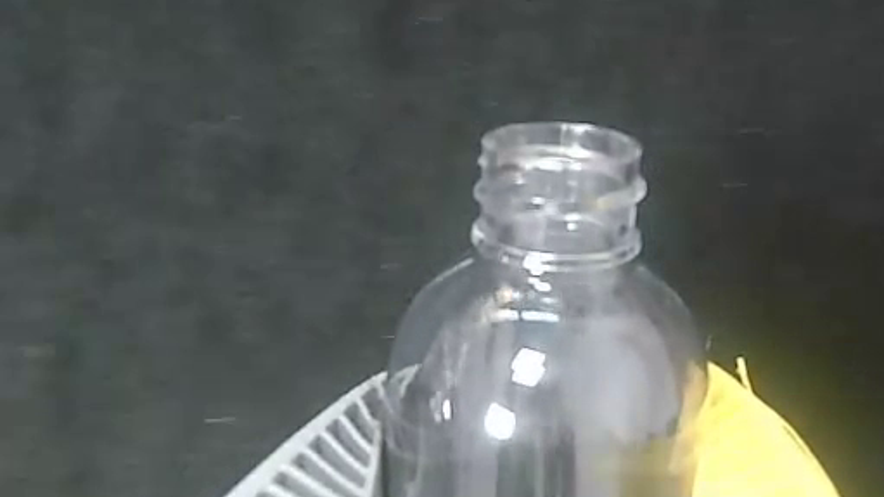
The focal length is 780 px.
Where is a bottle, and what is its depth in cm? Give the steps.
Location: (544, 387)
Edge pixels: (384, 413), (696, 413)
Apparent size = 696 − 384 = 312 px
True size ≈ 4.2 cm
Distance = focal length × true size ÷ apparent size = 780 × 4.2 ÷ 312 = 10.5 cm
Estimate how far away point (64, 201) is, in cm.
18.7
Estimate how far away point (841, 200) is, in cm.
17.8
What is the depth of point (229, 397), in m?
0.187
